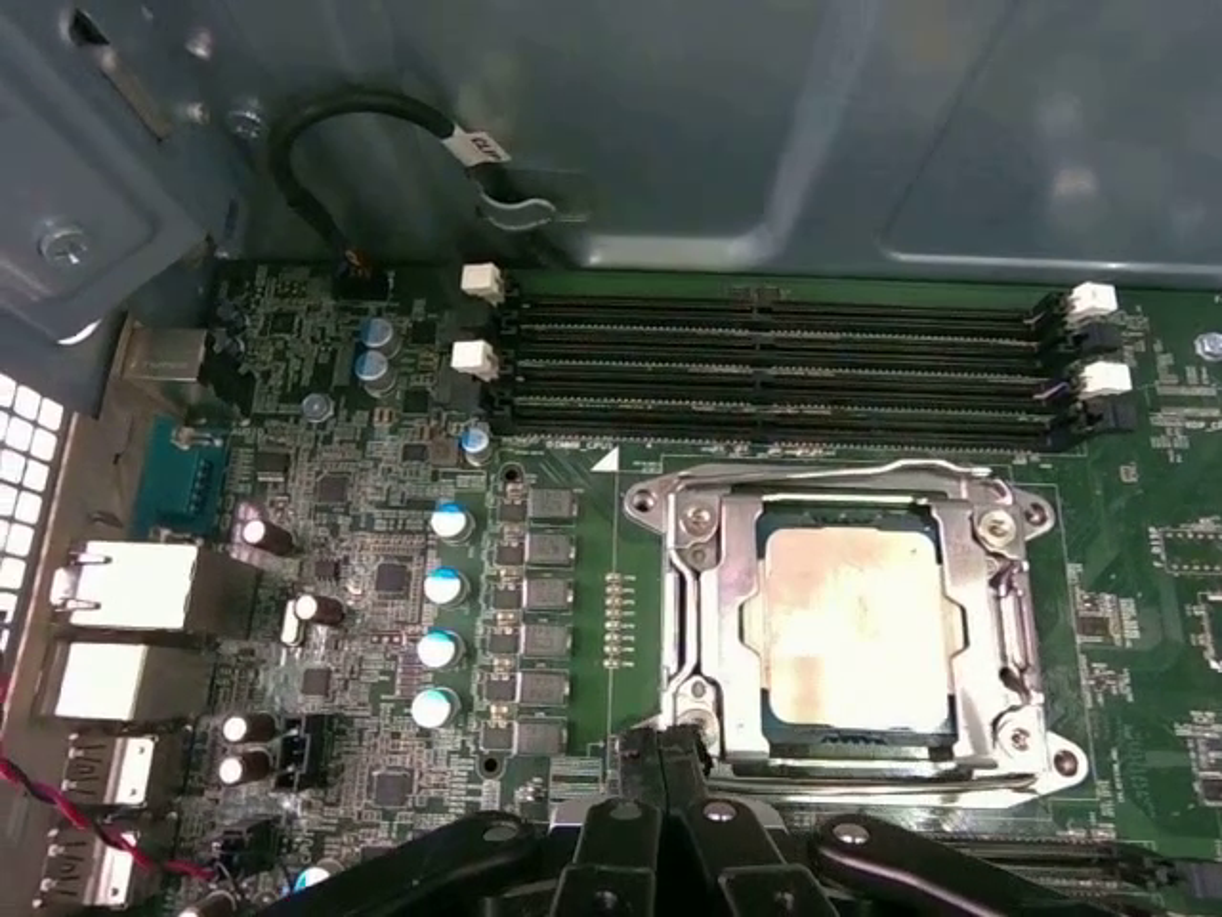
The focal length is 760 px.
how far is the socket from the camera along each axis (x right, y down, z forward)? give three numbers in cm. (9.3, 3.7, 16.8)
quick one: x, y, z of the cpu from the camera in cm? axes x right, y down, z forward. (5.4, 3.5, 16.6)
